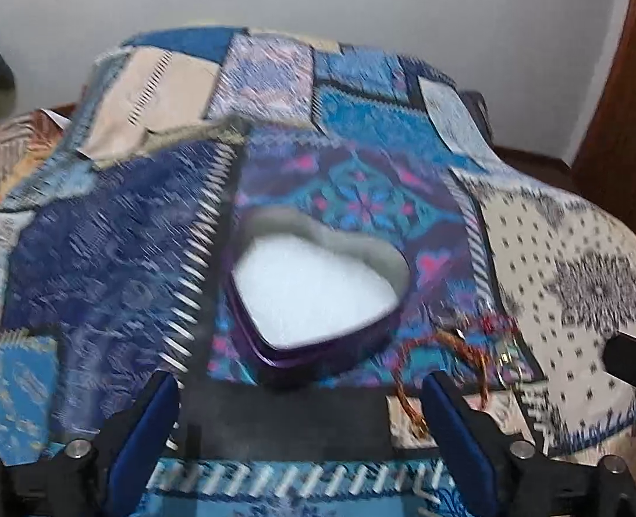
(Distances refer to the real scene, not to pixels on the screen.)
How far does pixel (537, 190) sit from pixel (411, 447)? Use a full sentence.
The distance from pixel (411, 447) to pixel (537, 190) is 338 millimeters.
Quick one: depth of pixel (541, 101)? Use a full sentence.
The camera's distance to pixel (541, 101) comes out to 1561 millimeters.
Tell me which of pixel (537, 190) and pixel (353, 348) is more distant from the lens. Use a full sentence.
In this photo, of pixel (537, 190) and pixel (353, 348), the more distant one is pixel (537, 190).
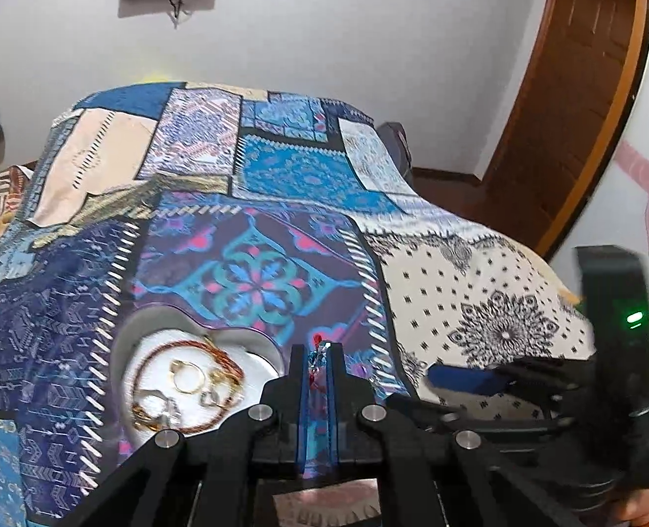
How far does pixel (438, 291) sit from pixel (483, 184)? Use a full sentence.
The distance from pixel (483, 184) to pixel (438, 291) is 2113 millimeters.
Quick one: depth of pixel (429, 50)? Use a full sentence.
The camera's distance to pixel (429, 50) comes out to 1277 millimeters.
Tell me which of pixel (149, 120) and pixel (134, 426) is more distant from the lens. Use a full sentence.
In this photo, of pixel (149, 120) and pixel (134, 426), the more distant one is pixel (149, 120).
